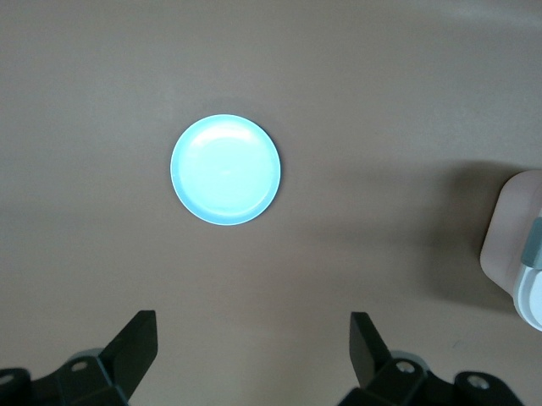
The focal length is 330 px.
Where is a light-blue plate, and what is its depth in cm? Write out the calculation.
Location: (224, 158)
Edge pixels: (170, 169), (279, 169)
Span in the image = 279 − 170 = 109 px
Physical span ≈ 18.6 cm
Depth = focal length × physical span ÷ span in the image = 330 × 18.6 ÷ 109 = 56.3 cm
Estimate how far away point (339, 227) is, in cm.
57.8
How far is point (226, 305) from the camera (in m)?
0.61
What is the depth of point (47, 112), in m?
0.56
